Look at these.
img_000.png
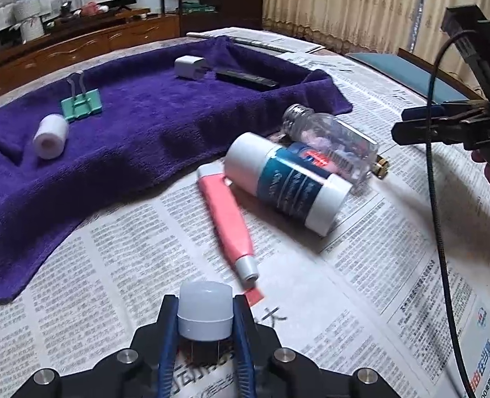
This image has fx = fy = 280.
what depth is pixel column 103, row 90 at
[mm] about 292 millimetres
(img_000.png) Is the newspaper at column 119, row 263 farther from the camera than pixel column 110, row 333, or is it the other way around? the newspaper at column 119, row 263
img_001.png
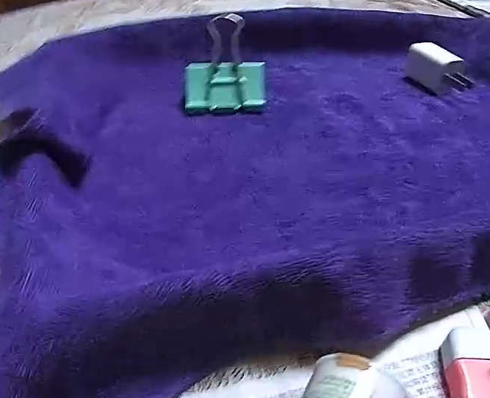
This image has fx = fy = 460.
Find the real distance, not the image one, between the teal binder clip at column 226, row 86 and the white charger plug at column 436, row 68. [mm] about 137 millimetres
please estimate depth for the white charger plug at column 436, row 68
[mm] about 271 millimetres
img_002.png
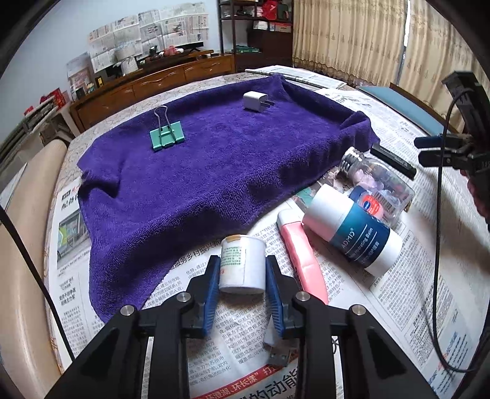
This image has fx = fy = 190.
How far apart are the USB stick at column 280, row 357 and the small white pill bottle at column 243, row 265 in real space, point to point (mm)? about 65 millimetres
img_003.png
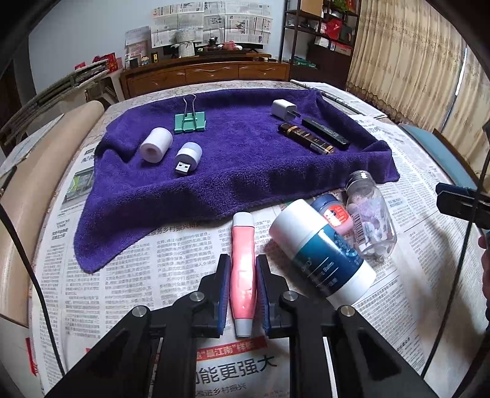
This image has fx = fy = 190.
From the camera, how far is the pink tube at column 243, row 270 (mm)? about 116 millimetres
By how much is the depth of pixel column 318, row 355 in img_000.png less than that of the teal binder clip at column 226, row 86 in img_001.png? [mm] 131 millimetres
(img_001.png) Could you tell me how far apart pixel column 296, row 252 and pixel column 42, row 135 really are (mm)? about 108 millimetres
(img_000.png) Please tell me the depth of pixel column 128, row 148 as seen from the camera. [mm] about 154 millimetres
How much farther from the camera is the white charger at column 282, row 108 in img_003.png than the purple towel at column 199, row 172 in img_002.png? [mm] 66 millimetres
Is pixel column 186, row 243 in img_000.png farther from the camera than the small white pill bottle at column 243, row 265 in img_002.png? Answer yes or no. yes
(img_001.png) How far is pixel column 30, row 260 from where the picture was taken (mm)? about 126 millimetres
